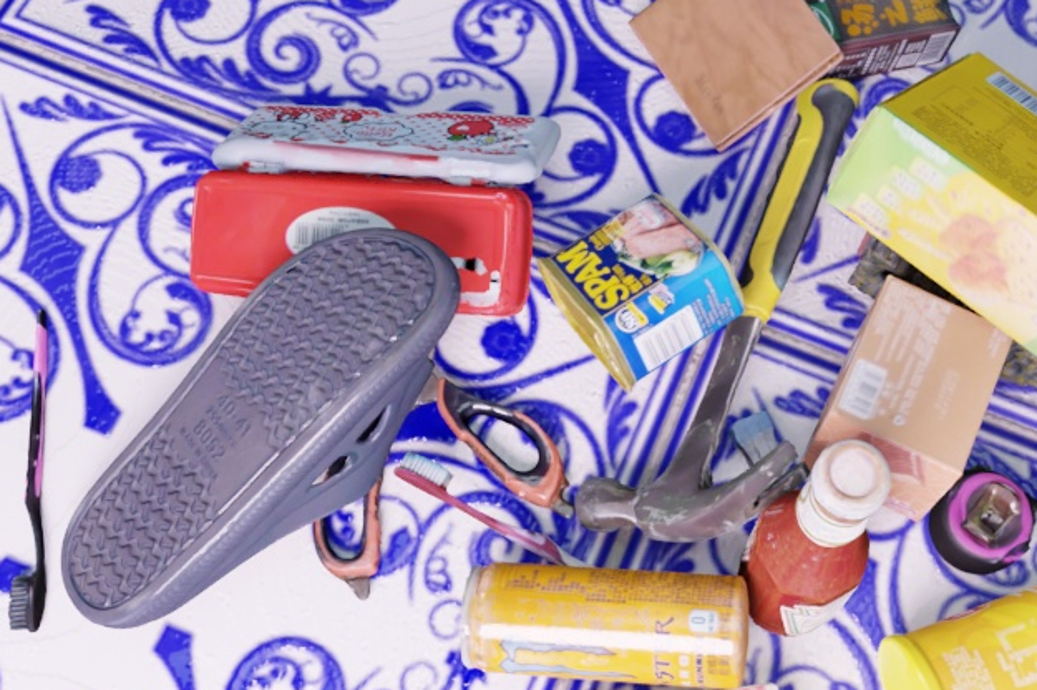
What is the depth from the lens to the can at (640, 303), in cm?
86.9
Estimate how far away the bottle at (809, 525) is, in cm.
75.8
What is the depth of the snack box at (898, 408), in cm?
85.4
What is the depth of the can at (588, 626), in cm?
79.5
